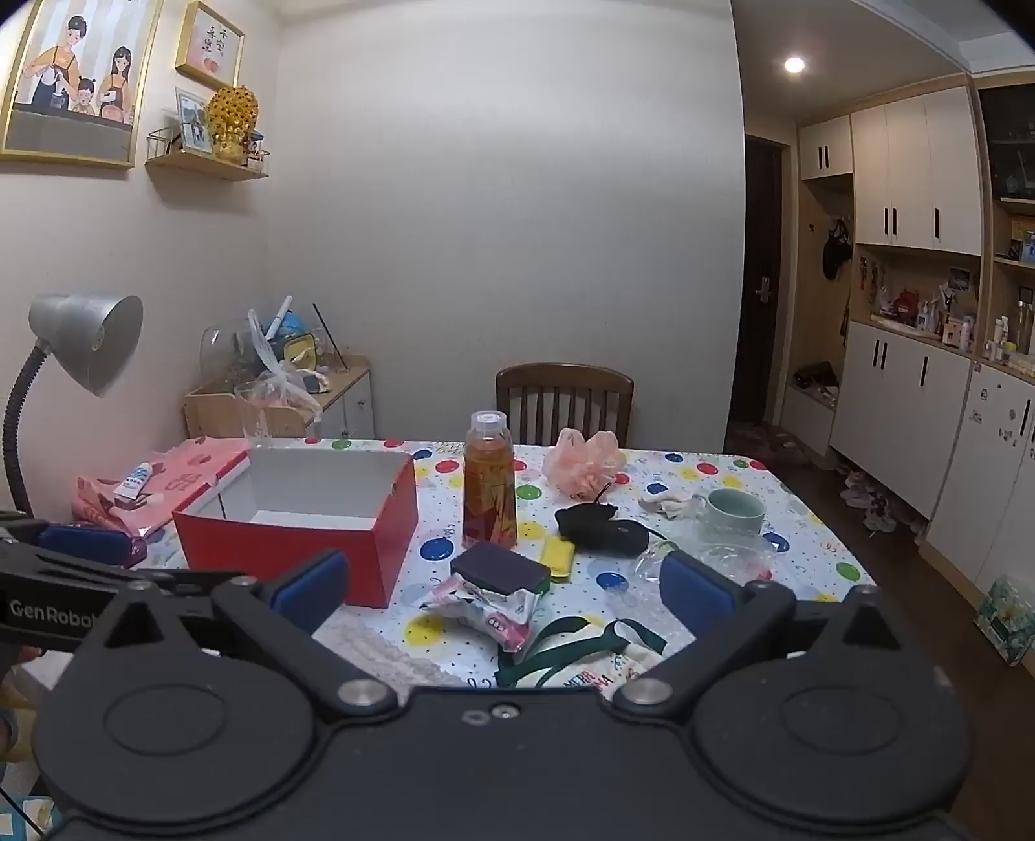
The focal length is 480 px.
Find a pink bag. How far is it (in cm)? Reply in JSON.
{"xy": [580, 465], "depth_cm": 74.5}
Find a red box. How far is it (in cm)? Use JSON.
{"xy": [289, 503], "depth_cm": 69.2}
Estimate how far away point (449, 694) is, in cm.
6.0
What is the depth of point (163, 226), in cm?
82.8
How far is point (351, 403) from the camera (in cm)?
136.5
